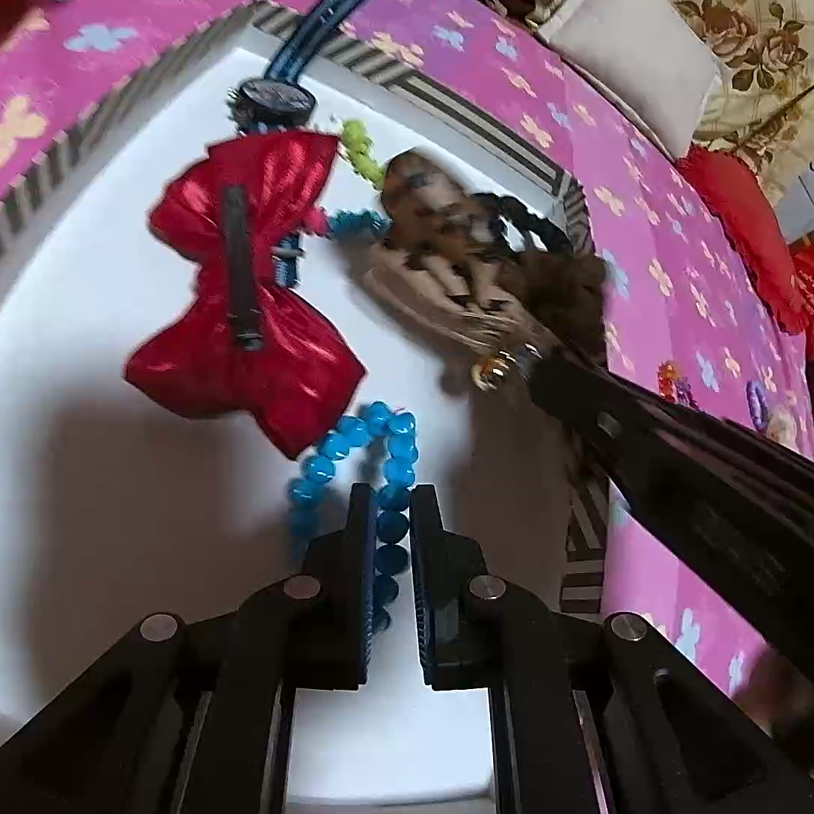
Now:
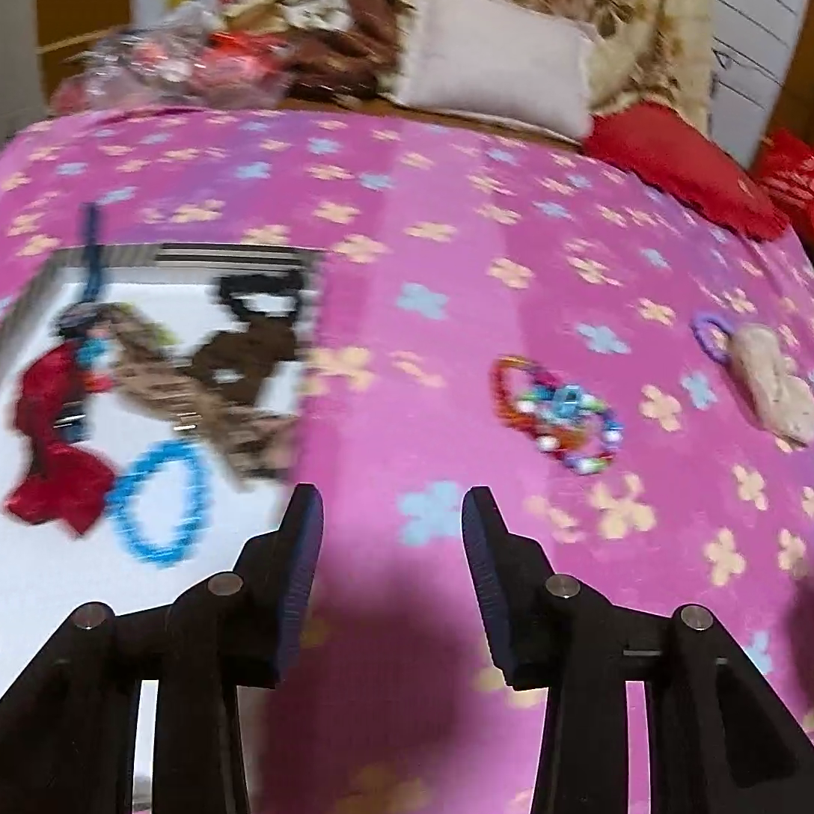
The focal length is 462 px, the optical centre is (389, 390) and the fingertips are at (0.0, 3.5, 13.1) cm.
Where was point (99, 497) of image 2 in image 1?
[336, 403]
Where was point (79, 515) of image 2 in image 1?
[306, 420]
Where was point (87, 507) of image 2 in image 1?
[323, 412]
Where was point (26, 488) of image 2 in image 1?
[200, 346]
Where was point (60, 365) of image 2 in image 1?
[299, 162]
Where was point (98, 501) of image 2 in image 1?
[336, 405]
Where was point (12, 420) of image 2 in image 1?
[167, 215]
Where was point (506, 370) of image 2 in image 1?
[670, 378]
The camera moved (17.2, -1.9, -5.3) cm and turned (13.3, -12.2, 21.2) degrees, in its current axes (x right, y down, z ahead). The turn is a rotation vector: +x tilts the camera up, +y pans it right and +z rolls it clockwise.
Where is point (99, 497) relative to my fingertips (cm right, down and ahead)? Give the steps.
Match in image 1: (336, 403)
Lens distortion: too large to triangulate
Depth ≈ 20.0 cm
Right of the camera ≈ -15.0 cm
Down from the camera ≈ 5.5 cm
Offset = (right, down, depth) − fingertips = (-15.0, 5.5, 20.0) − (0.0, 3.5, 13.1) = (-15.0, 2.0, 6.9) cm
Would closing now pinch that exact spot? no
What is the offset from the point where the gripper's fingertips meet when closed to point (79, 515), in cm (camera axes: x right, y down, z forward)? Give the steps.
Match in image 1: (306, 420)
Lens distortion: too large to triangulate
Depth ≈ 19.0 cm
Right of the camera ≈ -15.7 cm
Down from the camera ≈ 6.4 cm
Offset = (right, down, depth) − fingertips = (-15.7, 6.4, 19.0) − (0.0, 3.5, 13.1) = (-15.7, 2.9, 5.9) cm
Would closing now pinch that exact spot? no
